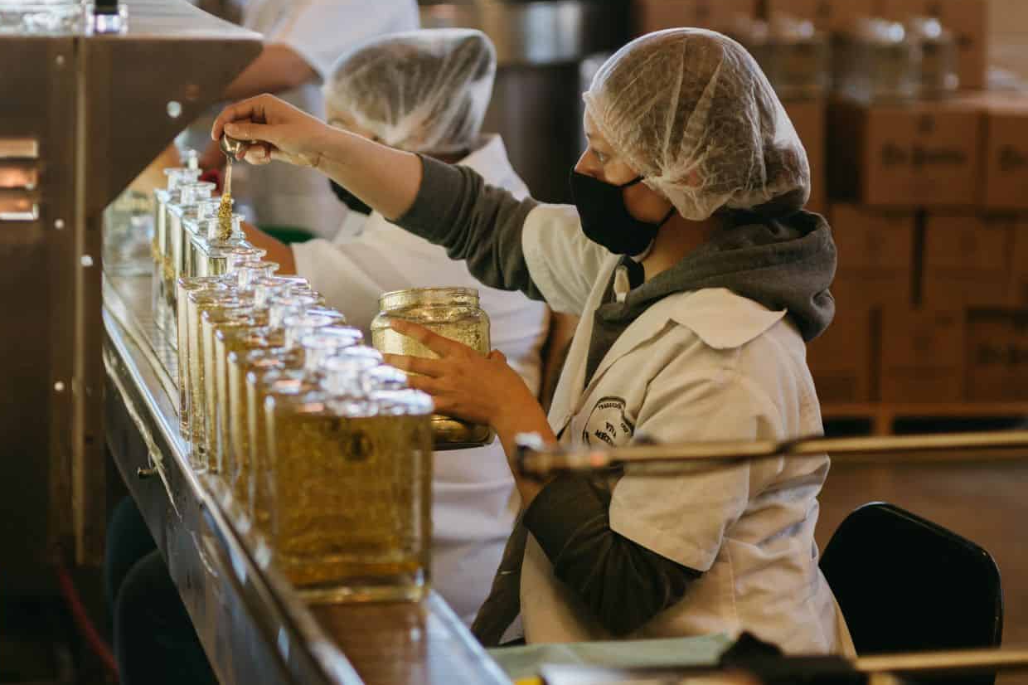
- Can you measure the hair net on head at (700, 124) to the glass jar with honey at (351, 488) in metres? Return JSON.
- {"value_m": 0.67}
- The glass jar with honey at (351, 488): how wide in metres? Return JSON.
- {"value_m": 0.14}
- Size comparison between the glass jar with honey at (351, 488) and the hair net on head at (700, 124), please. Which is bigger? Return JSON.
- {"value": "hair net on head"}
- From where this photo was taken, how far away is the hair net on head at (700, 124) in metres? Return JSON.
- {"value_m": 2.57}
